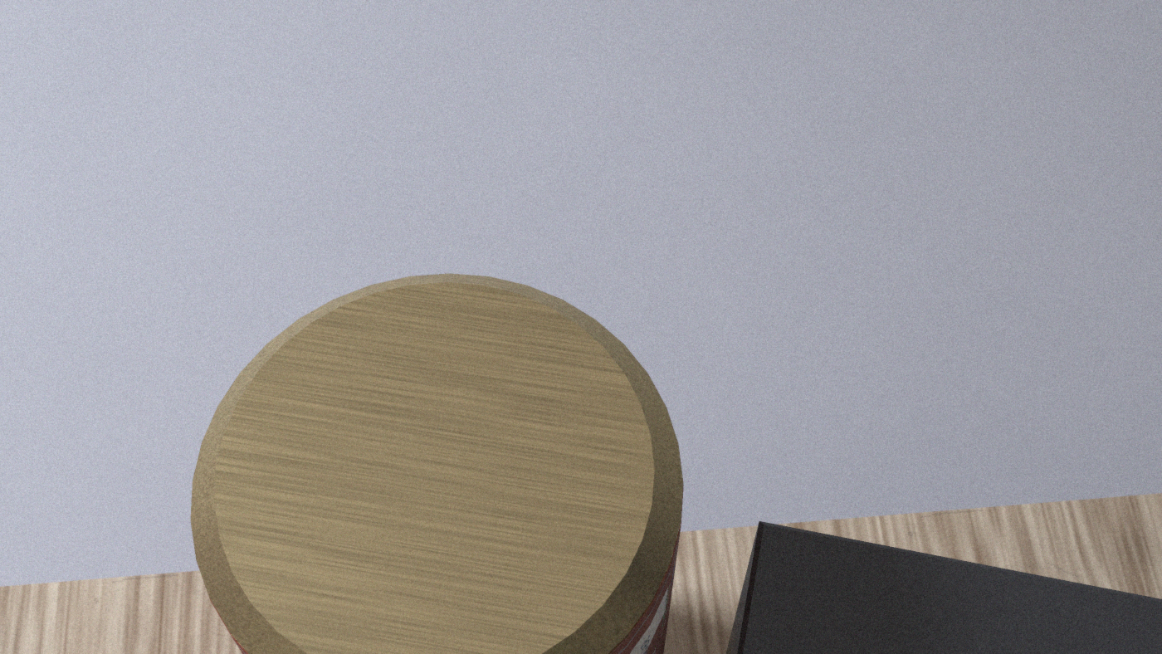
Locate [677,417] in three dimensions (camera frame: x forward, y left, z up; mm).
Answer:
(339, -22, -20)

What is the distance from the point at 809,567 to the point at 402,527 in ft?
0.210

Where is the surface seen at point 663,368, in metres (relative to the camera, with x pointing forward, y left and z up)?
(0.346, -0.019, -0.010)

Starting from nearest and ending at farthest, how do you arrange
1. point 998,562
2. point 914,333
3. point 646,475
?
point 646,475, point 998,562, point 914,333

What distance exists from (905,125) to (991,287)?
0.050 m

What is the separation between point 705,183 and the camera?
0.372 m

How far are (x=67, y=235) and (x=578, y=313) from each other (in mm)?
196

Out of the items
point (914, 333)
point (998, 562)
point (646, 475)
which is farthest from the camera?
point (914, 333)

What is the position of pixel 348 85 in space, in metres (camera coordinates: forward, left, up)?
(0.388, 0.060, 0.062)

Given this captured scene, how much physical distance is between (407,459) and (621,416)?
0.096ft

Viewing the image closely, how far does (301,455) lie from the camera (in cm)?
20.0

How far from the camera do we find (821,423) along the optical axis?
0.338 meters

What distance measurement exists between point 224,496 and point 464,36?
0.730 ft

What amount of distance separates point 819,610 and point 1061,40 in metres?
0.229

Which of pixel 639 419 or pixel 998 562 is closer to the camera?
pixel 639 419

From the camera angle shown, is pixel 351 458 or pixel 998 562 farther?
pixel 998 562

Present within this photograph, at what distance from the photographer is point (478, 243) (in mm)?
363

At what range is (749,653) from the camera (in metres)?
0.216

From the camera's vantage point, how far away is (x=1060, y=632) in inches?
8.56

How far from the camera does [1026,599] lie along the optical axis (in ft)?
0.721

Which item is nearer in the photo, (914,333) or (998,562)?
(998,562)

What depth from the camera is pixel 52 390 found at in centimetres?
34.3

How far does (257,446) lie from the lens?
0.201m
